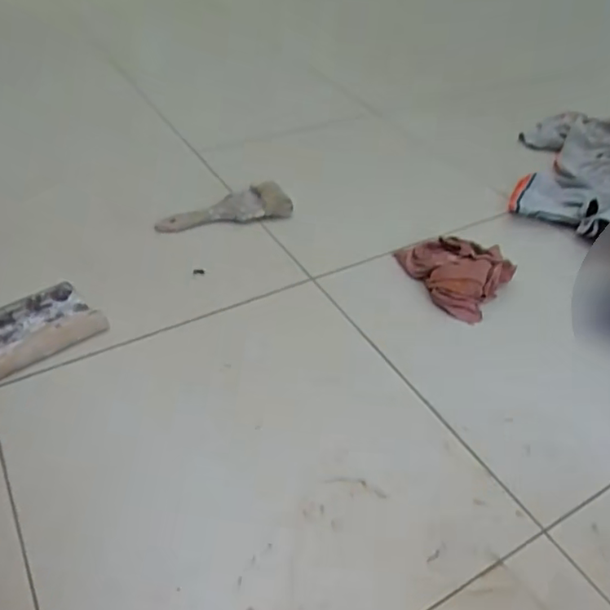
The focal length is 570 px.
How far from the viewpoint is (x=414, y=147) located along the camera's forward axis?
1246 mm

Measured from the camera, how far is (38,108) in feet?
3.85

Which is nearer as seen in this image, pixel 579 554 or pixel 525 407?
pixel 579 554

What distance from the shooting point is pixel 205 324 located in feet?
2.28

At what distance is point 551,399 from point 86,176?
1010mm

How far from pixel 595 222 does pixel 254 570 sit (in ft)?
2.36

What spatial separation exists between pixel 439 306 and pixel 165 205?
63.9cm

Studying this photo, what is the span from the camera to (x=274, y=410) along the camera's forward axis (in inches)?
23.68

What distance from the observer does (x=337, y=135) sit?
1.29 metres

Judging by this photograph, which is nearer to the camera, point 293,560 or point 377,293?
point 293,560

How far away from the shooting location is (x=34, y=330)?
2.148ft

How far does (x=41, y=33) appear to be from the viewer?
1.35m

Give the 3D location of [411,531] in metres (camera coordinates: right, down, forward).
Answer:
(0.094, 0.199, 0.502)

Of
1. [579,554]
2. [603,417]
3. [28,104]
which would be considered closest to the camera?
[579,554]

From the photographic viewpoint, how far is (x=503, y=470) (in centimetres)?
56.3

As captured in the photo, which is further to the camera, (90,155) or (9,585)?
(90,155)

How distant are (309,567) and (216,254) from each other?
0.44 metres

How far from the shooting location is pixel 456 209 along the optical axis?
136.4 centimetres

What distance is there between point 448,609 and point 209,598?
0.19m

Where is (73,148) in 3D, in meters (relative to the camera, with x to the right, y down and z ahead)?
(-0.483, -0.326, 1.191)

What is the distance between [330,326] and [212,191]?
19.37 inches

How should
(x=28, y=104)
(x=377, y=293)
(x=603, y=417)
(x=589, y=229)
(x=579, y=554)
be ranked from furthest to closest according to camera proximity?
(x=28, y=104), (x=589, y=229), (x=377, y=293), (x=603, y=417), (x=579, y=554)

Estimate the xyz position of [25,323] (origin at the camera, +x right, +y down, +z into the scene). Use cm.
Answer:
(-32.6, 2.1, 66.6)
